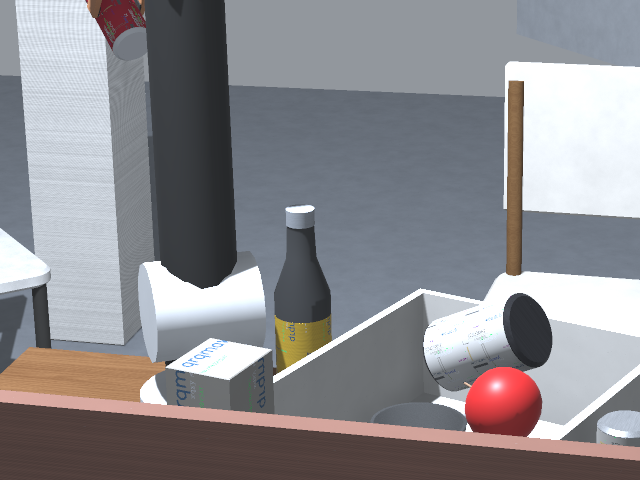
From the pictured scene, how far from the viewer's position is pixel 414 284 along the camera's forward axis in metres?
4.597

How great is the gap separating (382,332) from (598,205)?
1.404m

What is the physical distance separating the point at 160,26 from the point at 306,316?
0.339m

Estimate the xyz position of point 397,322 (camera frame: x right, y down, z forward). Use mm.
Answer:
(82, 87, 1932)

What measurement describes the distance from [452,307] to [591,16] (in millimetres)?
5030

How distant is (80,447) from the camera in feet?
4.192

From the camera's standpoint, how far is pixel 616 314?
3118 mm

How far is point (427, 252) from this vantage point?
482.3 centimetres

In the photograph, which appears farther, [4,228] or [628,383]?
[4,228]

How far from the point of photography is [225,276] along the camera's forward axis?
6.196 feet

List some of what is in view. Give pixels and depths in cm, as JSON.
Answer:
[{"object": "bottle", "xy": [301, 293], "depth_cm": 189.9}]

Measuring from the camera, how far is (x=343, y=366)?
1853 mm

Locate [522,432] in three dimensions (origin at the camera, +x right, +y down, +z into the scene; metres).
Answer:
(0.190, 0.180, 1.712)

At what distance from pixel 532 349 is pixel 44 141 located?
8.352 ft

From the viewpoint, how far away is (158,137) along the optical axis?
184.9cm

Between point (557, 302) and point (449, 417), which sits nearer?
point (449, 417)

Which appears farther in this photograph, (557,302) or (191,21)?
(557,302)

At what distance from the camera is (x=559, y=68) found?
3.177m
